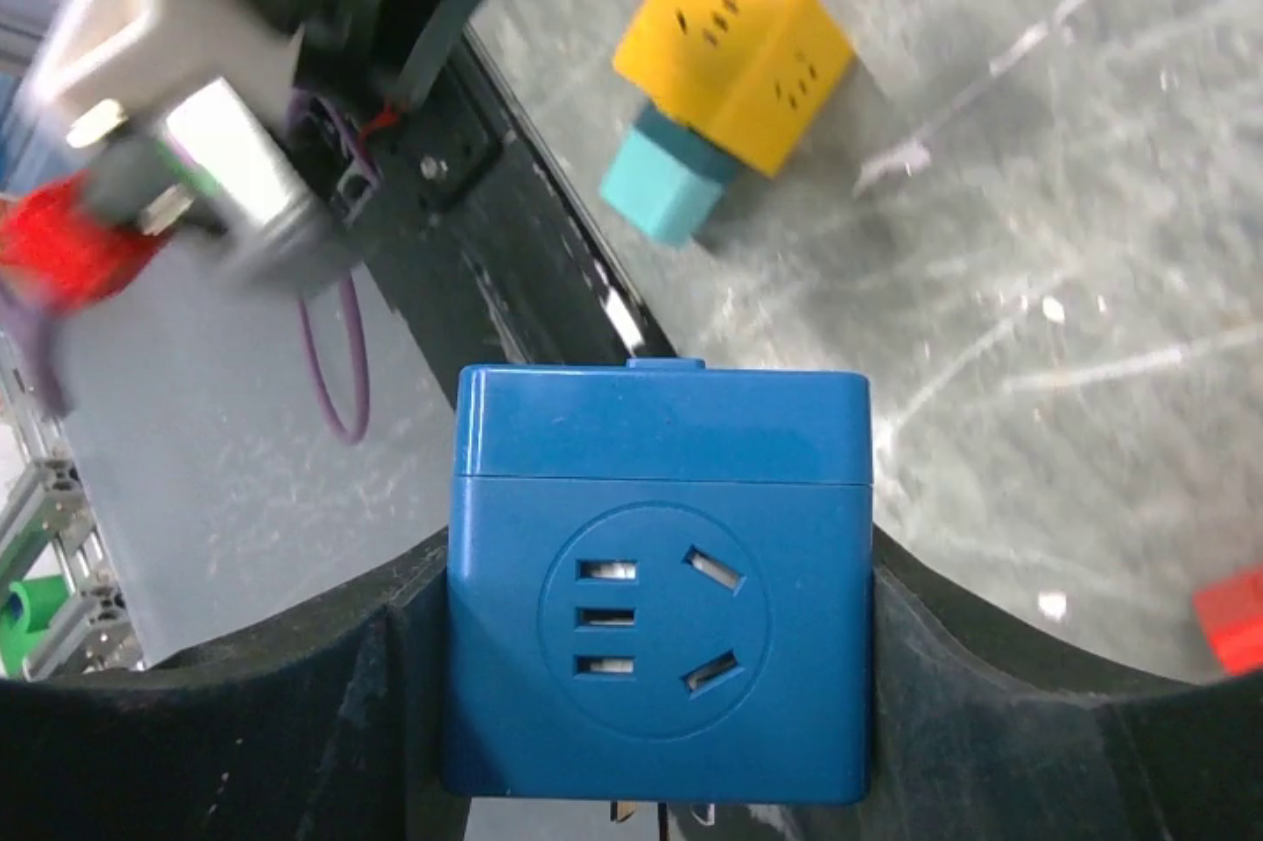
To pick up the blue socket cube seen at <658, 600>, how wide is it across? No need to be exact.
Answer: 6 cm
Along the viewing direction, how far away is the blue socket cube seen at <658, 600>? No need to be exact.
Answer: 10 cm
